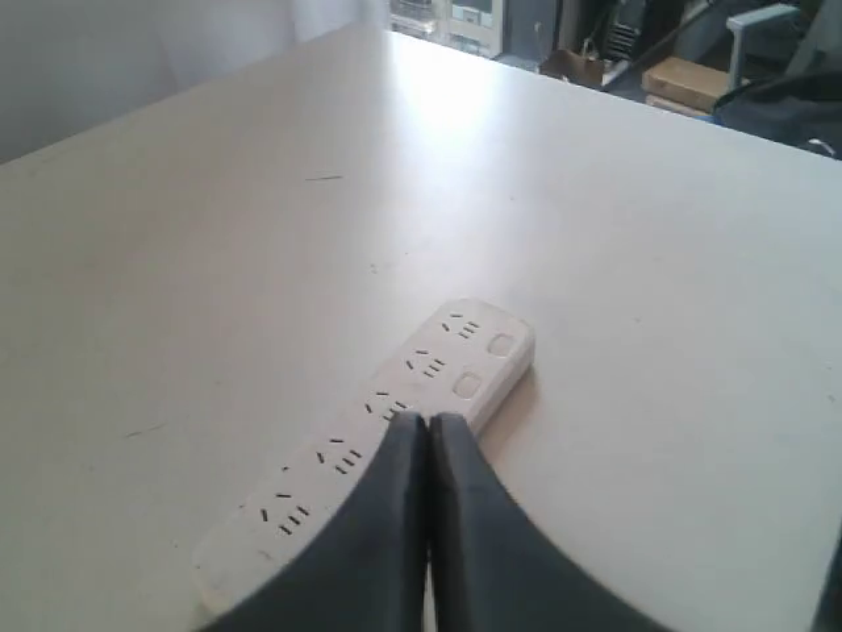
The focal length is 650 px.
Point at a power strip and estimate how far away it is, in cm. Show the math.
Pixel: (469, 354)
Endpoints: (212, 610), (513, 317)
Span in pixels = sqrt((513 - 212)^2 + (610 - 317)^2) = 420 px
Real span ≈ 22.9 cm
Distance from the camera = focal length * real span / span in pixels = 650 * 22.9 / 420 = 35.4 cm
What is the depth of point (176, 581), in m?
0.307
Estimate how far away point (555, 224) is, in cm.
54.2
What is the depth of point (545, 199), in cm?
57.4
